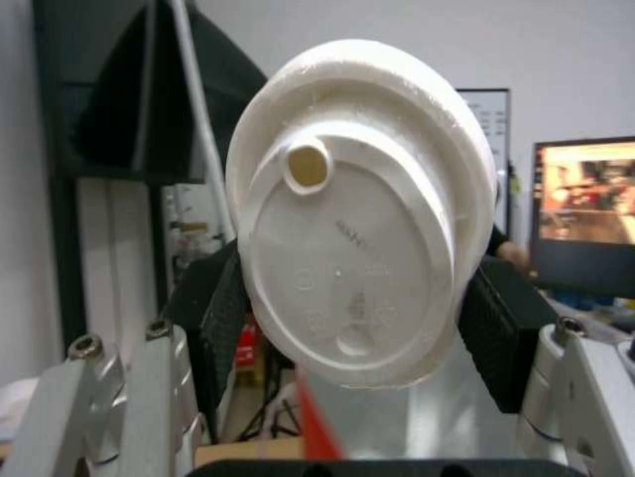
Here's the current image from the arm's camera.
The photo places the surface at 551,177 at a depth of one hundred three centimetres.
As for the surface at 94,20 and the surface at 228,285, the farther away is the surface at 94,20.
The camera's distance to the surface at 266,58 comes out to two hundred fifty-six centimetres.
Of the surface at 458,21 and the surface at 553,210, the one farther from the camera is the surface at 458,21.
